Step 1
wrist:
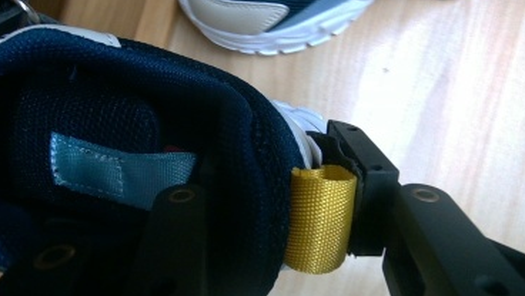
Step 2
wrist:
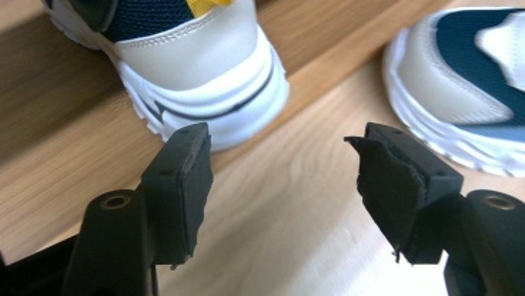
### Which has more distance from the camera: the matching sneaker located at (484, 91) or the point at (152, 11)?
the matching sneaker located at (484, 91)

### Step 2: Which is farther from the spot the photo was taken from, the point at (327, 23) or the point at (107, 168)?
the point at (327, 23)

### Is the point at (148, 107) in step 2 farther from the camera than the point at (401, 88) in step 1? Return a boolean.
false

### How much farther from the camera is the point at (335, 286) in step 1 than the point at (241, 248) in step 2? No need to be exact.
4 cm

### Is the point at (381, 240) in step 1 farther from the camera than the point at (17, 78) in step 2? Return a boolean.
false

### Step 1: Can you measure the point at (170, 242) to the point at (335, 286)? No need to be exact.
17 cm

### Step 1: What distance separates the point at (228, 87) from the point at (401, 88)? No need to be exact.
15 cm

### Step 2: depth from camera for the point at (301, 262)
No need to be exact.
16 cm

